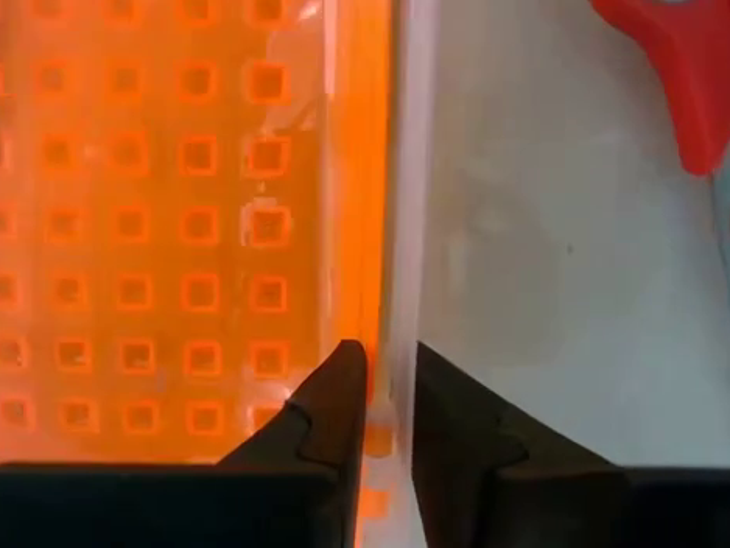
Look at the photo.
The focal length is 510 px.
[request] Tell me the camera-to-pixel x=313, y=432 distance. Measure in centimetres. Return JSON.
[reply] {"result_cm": 6.6}
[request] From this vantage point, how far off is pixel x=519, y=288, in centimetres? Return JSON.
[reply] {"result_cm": 13.5}
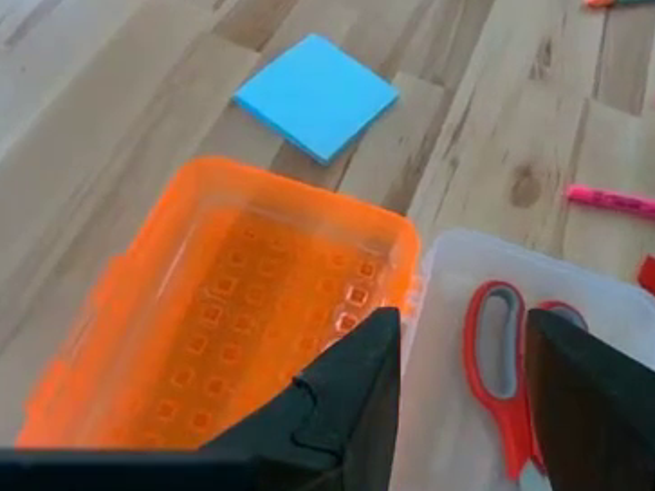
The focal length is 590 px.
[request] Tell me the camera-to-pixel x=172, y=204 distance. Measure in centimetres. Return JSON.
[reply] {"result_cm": 32.0}
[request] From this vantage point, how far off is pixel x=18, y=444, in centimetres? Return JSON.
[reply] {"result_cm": 27.1}
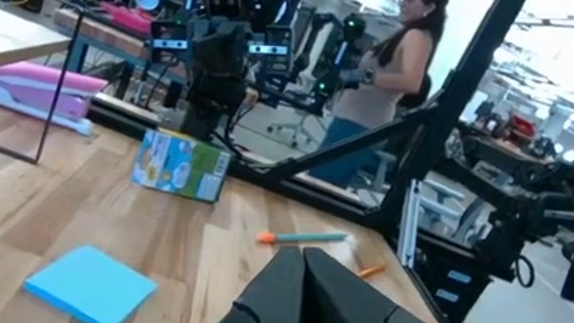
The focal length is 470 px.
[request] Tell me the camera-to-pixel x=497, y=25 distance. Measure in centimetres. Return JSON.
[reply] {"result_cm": 72.8}
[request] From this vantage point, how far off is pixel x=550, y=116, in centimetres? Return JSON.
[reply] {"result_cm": 389.5}
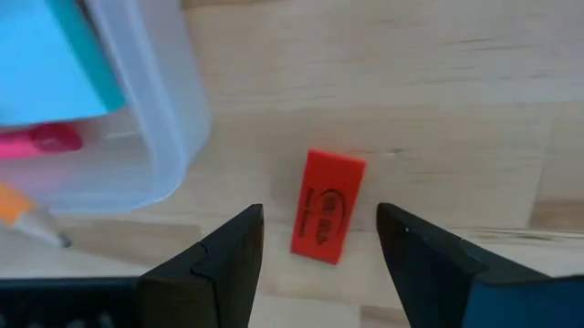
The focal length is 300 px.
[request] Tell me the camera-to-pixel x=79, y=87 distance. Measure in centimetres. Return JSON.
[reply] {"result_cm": 8.4}
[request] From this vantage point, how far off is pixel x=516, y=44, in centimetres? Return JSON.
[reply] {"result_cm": 8.0}
